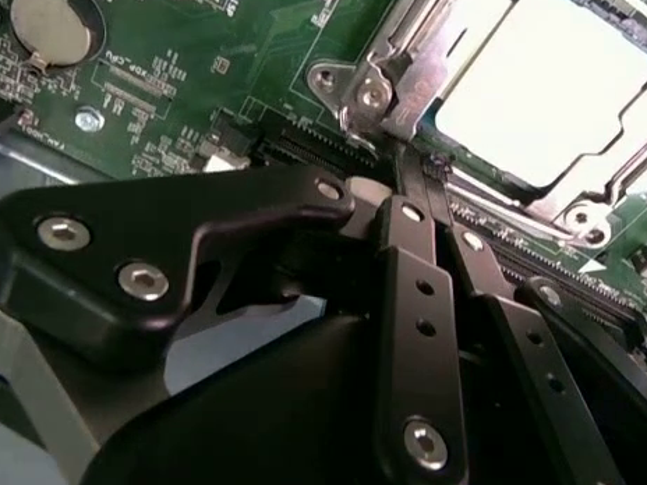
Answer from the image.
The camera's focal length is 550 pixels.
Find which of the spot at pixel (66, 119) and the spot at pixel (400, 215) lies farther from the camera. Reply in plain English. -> Depth comparison of the spot at pixel (66, 119) and the spot at pixel (400, 215): the farther is the spot at pixel (66, 119).
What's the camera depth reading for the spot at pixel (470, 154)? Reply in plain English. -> The spot at pixel (470, 154) lies at roughly 14.9 cm from the camera.
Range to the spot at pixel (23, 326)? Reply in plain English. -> From the lens, the spot at pixel (23, 326) is about 7.2 cm away.
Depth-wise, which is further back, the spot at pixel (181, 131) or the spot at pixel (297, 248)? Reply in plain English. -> Seen from the camera, of the spot at pixel (181, 131) and the spot at pixel (297, 248) the further one is the spot at pixel (181, 131).
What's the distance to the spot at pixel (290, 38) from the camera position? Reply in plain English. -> The depth at the spot at pixel (290, 38) is 13.9 cm.
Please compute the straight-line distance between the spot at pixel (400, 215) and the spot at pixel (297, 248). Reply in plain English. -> The segment joining the spot at pixel (400, 215) and the spot at pixel (297, 248) has a length of 2.3 cm.
